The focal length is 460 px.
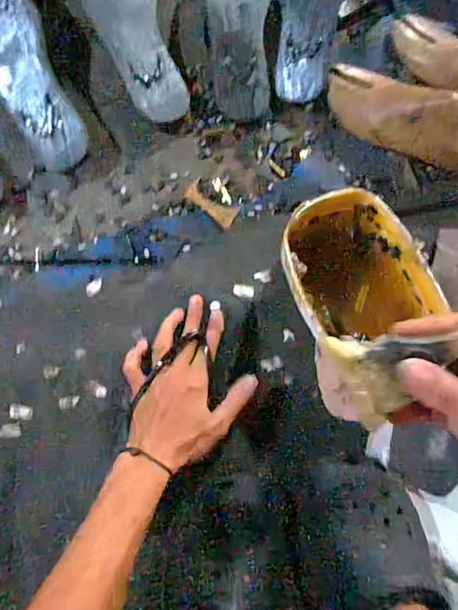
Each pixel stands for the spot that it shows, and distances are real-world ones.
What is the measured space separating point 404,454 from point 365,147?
370 millimetres

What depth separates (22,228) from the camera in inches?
22.20

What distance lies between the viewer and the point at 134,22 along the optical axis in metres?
0.55

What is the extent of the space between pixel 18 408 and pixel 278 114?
1.537ft

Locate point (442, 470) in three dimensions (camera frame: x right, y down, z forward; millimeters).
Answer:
(236, 182, 523)

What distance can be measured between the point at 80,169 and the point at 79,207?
1.84 inches

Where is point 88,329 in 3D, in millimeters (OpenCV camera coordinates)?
(-162, 26, 538)

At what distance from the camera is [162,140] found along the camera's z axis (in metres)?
0.57

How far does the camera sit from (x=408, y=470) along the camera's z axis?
0.52m

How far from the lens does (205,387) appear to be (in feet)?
1.58

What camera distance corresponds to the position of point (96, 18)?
21.29 inches

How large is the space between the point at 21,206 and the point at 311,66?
0.40m

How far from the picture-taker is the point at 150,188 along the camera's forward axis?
1.871 ft

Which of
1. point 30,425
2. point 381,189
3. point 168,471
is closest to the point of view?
point 168,471

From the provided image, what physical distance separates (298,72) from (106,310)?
14.98 inches

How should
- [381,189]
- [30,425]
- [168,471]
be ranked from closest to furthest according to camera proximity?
[168,471] → [30,425] → [381,189]

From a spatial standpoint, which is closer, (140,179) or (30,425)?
(30,425)

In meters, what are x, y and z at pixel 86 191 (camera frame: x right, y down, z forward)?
(-0.176, -0.142, 0.566)

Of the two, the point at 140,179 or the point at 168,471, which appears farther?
the point at 140,179

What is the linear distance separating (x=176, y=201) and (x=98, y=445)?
11.66 inches

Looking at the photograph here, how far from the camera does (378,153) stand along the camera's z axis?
56.7 centimetres

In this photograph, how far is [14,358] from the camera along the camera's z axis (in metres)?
0.53
